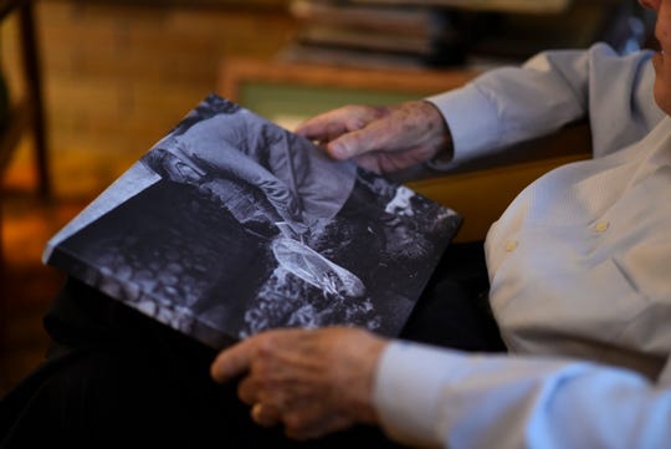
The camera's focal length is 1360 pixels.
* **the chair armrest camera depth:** 147 cm
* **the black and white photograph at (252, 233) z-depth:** 123 cm
